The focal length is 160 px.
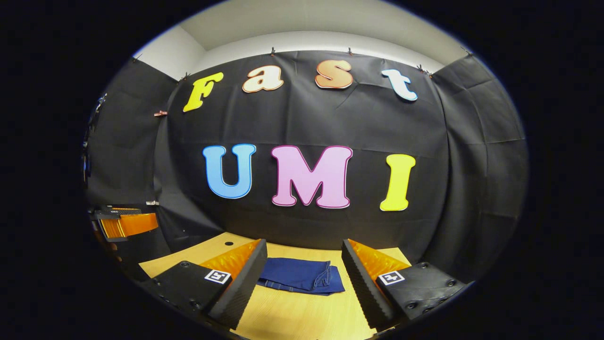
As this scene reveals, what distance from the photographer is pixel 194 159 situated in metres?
0.736

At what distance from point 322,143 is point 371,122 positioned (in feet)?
0.928

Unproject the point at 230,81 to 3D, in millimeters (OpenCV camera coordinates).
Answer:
(-468, -682, 726)

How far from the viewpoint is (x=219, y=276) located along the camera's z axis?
5.8cm

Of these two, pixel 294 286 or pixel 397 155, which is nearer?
pixel 294 286

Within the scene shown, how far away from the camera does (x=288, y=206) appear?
695mm

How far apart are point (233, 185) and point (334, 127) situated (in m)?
0.595

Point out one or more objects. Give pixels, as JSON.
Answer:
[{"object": "jeans", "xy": [299, 276]}]

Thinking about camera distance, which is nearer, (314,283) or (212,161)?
(314,283)

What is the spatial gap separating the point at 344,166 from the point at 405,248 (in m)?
0.680

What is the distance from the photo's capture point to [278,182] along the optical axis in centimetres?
68.8

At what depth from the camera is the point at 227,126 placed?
2.345 feet

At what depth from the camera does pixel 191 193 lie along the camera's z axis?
2.538ft

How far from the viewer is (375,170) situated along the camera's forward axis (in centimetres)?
63.3

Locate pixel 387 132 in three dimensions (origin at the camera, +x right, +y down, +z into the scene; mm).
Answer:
(419, -232, 638)

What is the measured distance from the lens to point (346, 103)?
2.192 feet

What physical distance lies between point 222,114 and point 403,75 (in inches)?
48.56
